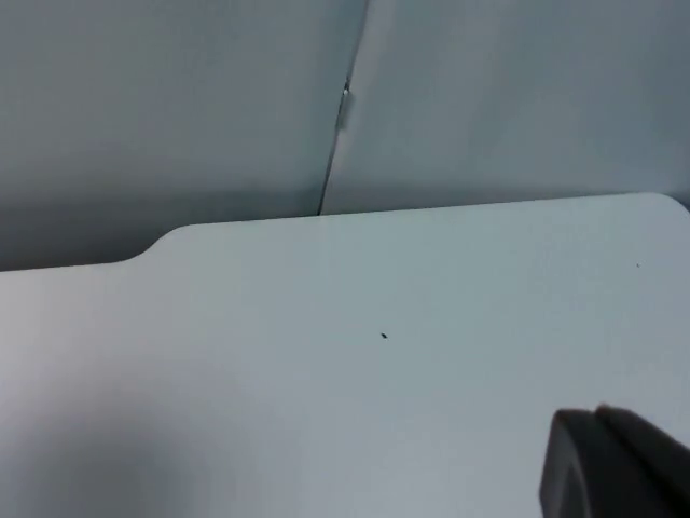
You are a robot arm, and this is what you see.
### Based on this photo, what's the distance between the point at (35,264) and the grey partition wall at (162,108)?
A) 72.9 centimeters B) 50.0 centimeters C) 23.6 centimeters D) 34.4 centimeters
C) 23.6 centimeters

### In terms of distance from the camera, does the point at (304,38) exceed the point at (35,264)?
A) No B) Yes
A) No

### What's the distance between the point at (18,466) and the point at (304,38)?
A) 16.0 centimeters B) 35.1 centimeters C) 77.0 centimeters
B) 35.1 centimeters

